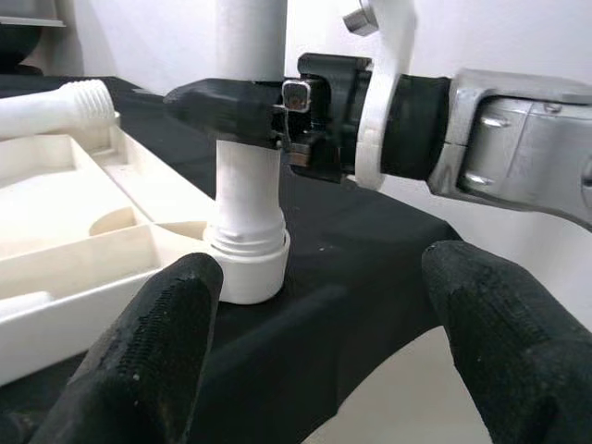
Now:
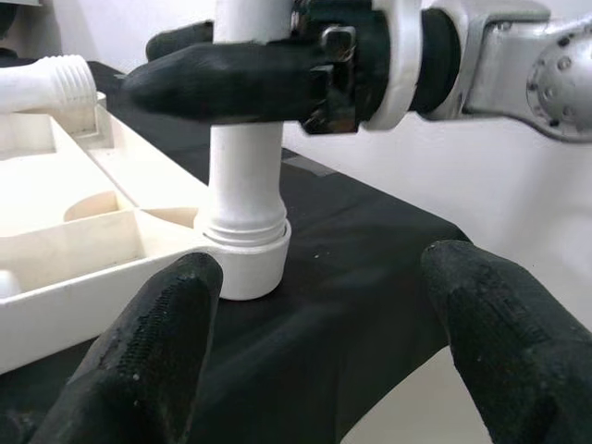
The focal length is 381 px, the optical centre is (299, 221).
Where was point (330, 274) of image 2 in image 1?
[330, 280]
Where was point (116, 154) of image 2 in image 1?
[129, 169]
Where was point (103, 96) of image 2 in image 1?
[118, 115]
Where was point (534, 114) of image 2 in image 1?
moved
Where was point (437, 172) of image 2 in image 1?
hidden
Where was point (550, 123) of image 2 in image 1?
moved
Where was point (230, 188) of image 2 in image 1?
[234, 203]
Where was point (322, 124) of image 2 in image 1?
moved
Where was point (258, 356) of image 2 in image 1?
[260, 356]
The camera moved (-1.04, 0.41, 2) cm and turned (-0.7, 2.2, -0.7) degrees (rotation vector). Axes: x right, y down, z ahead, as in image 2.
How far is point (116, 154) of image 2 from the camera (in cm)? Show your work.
Match in image 1: (129, 169)
Lens distortion: small
Without the rotation = (129, 169) rotated by (0.7, -2.2, 0.7) degrees = (112, 161)
Parallax in y = 161 - 154 = 7 px, too small to triangulate
Depth ≈ 39.1 cm
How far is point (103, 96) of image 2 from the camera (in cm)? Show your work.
Match in image 1: (118, 115)
Lens distortion: small
Without the rotation = (118, 115) rotated by (0.7, -2.2, 0.7) degrees = (100, 106)
Parallax in y = 106 - 96 = 10 px
Pixels from centre = 106 - 221 = -115 px
Depth = (focal length · move down - pixels from centre · move ahead) / parallax = (381 · 0.41 - (-115) · 2) / 10 = (156.21 - (-230)) / 10 = 386.21 / 10 = 38.6 cm
